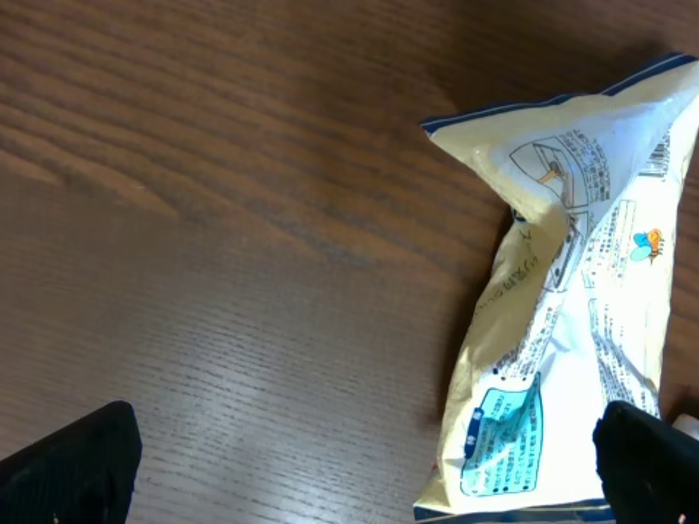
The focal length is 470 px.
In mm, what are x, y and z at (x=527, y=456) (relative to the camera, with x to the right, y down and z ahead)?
(75, 82, 197)

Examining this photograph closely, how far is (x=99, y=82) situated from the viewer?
23.7cm

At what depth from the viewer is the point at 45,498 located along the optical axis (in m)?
0.072

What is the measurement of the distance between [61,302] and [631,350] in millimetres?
282

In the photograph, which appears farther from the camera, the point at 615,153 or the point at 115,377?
the point at 115,377

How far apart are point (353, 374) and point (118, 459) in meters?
0.169

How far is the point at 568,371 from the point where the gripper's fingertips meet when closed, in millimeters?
138

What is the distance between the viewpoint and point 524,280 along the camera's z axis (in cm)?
19.1

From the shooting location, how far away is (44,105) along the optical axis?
23.7 cm

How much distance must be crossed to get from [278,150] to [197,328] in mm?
101

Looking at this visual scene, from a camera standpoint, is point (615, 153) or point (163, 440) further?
point (163, 440)

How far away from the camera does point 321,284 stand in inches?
9.76

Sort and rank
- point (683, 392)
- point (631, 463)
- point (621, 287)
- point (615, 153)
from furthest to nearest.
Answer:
1. point (683, 392)
2. point (621, 287)
3. point (615, 153)
4. point (631, 463)

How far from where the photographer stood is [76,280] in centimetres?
24.4

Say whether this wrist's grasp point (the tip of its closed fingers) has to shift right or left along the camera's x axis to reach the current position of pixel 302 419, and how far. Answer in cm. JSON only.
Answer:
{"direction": "left", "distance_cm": 2.7}

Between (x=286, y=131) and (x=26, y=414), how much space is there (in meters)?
0.199

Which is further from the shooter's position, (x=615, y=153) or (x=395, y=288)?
(x=395, y=288)

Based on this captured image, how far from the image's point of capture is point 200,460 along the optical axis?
253 millimetres

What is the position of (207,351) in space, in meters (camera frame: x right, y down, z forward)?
(-0.074, 0.047, 0.249)

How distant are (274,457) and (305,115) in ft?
0.593

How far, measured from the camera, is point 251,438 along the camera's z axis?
253 millimetres

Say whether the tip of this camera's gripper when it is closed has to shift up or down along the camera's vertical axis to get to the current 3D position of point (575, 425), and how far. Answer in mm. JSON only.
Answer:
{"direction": "down", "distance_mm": 37}

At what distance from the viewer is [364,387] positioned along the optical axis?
25.3cm

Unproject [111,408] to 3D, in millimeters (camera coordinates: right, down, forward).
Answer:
(-45, 28, 90)

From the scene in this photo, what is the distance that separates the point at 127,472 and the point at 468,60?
0.232 m

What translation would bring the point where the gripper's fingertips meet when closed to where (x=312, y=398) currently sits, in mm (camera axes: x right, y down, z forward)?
(-21, 39, 157)

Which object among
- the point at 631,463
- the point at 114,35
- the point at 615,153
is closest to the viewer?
the point at 631,463
